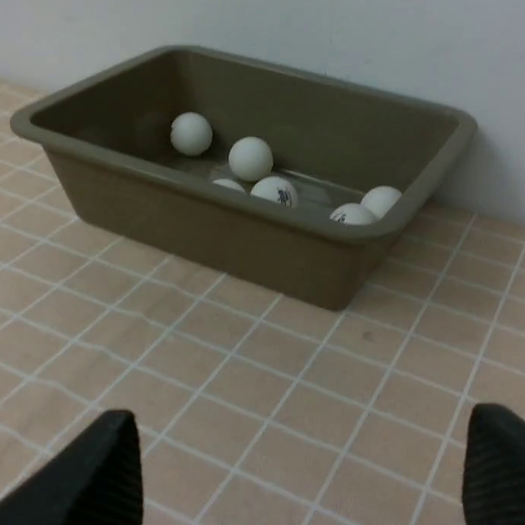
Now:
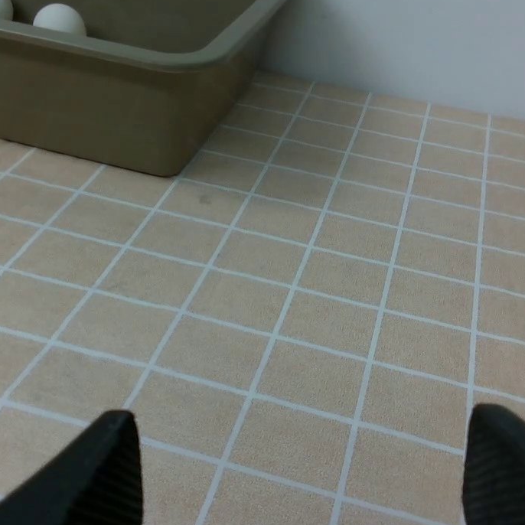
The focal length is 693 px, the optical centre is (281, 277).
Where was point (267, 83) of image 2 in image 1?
[431, 214]
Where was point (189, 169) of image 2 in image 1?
[355, 303]
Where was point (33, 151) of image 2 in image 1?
[223, 277]
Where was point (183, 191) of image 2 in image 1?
[348, 326]
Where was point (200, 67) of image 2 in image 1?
[379, 233]
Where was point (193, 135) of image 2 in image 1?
[362, 277]
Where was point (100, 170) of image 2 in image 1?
[278, 299]
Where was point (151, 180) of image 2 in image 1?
[321, 312]
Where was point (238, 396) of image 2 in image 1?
out of view
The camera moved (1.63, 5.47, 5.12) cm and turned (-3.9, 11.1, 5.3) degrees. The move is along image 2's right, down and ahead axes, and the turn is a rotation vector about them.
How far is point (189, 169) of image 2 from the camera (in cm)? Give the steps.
Same point in image 1: (355, 303)
Lens distortion: small
With the camera's turn undone = (355, 303) rotated by (3.9, -11.1, -5.3) degrees = (220, 255)
Shift in y = 255 - 169 = 86 px
Pixels from centre = 255 - 277 = -22 px
Depth = (focal length * move down - pixels from centre * move ahead) / shift = (693 * 5.47 - (-22) * 5.12) / 86 = (3790.71 - (-112.64)) / 86 = 3903.35 / 86 = 45.4 cm
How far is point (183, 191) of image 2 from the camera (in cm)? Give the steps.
Same point in image 1: (348, 326)
Lens distortion: small
With the camera's turn undone = (348, 326) rotated by (3.9, -11.1, -5.3) degrees = (216, 278)
Shift in y = 278 - 191 = 87 px
Pixels from centre = 278 - 277 = 1 px
Depth = (focal length * move down - pixels from centre * move ahead) / shift = (693 * 5.47 - 1 * 5.12) / 87 = (3790.71 - 5.12) / 87 = 3785.59 / 87 = 43.5 cm
